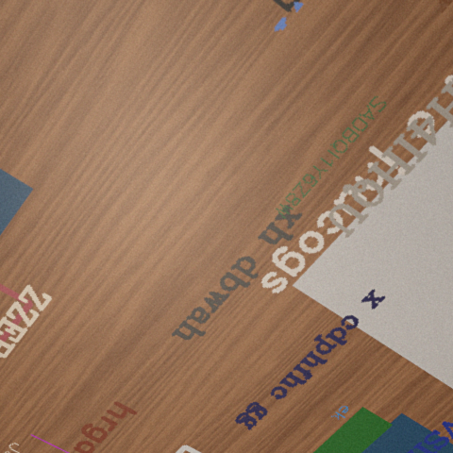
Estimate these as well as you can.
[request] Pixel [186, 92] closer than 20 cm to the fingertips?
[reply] Yes
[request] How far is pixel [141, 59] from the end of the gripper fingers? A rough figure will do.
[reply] ~14 cm
